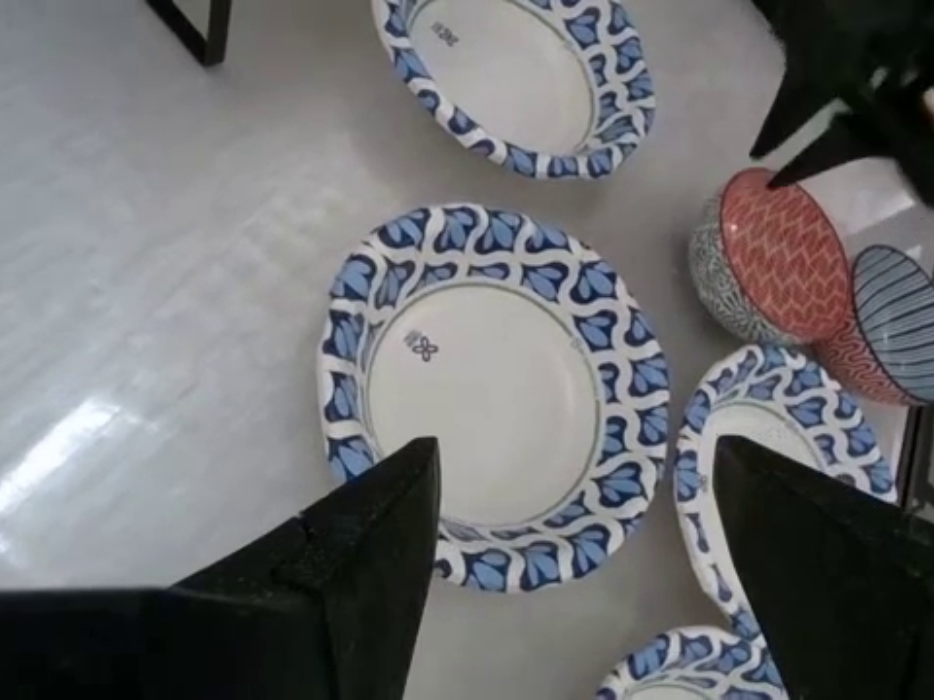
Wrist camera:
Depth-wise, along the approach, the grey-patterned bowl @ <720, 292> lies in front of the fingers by 0.283 m.
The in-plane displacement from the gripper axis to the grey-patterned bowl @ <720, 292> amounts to 0.112 m to the right and 0.040 m down.
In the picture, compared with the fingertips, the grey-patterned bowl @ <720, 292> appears higher.
